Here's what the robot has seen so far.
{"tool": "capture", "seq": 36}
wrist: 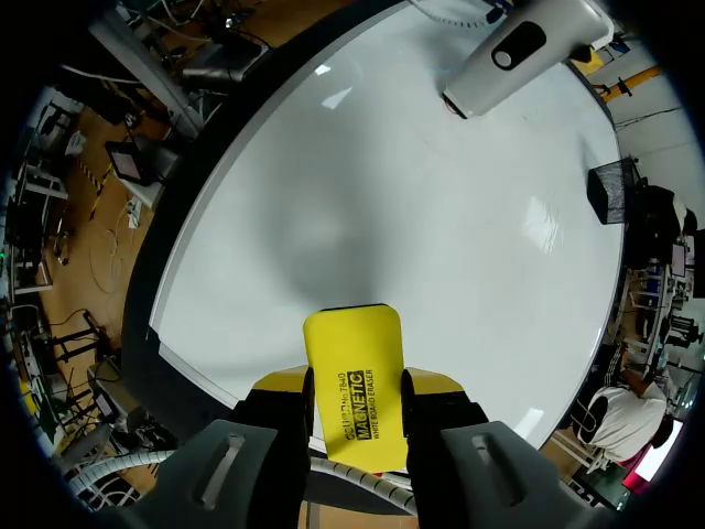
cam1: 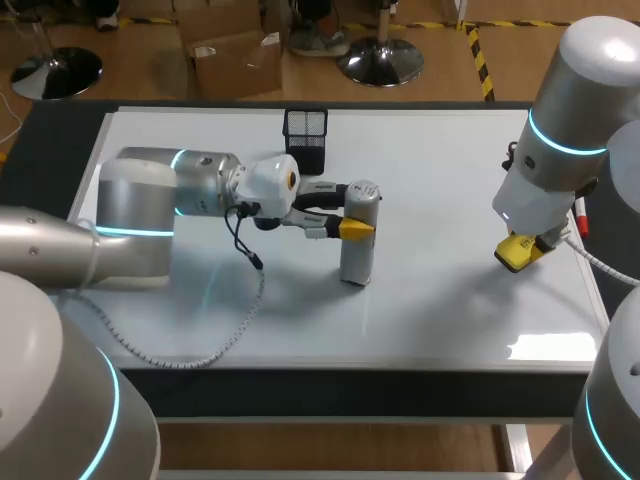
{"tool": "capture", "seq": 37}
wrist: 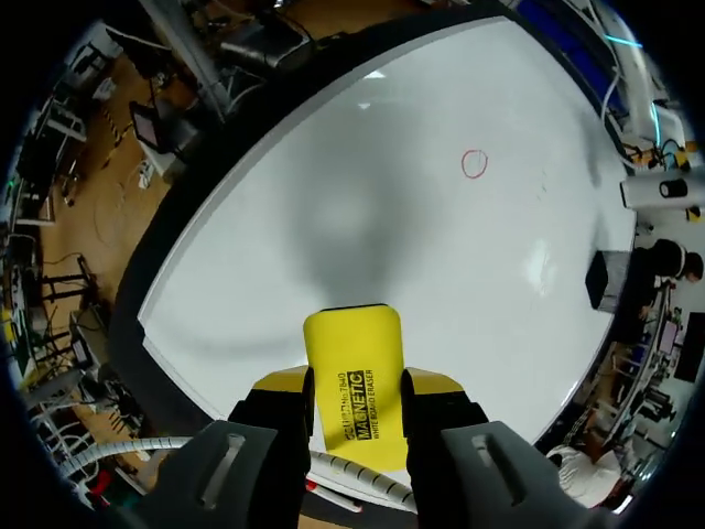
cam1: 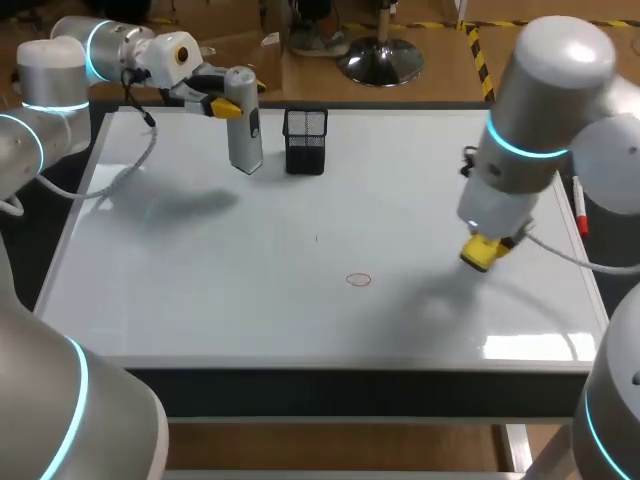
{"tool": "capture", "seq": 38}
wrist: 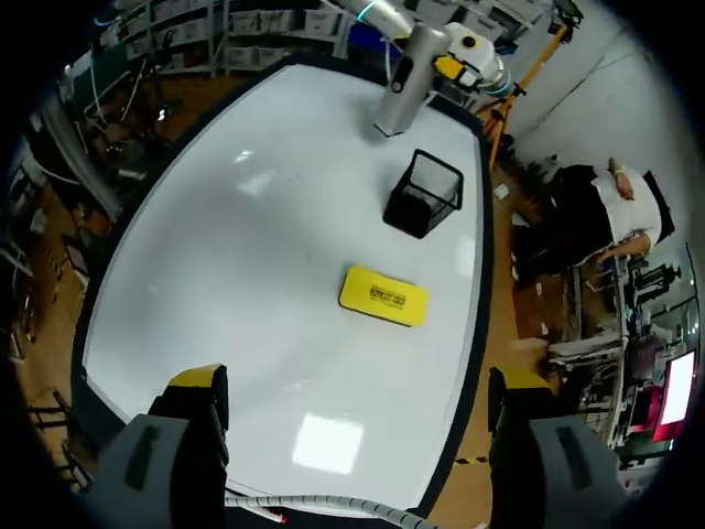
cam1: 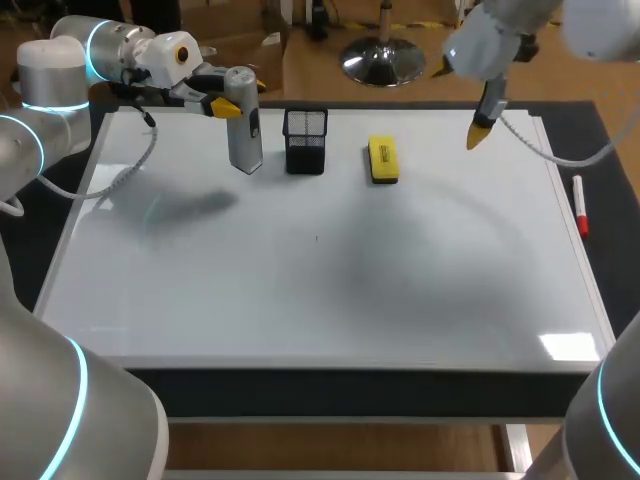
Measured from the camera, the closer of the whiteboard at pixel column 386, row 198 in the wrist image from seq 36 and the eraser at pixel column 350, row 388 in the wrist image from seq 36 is the eraser.
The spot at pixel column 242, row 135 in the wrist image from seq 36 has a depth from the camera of 0.167 metres.
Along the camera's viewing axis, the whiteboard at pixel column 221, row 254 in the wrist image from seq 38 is 0.271 metres out.
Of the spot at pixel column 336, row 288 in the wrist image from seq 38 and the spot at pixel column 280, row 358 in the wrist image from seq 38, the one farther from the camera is the spot at pixel column 336, row 288 in the wrist image from seq 38.
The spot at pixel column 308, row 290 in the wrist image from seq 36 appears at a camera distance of 0.177 metres.
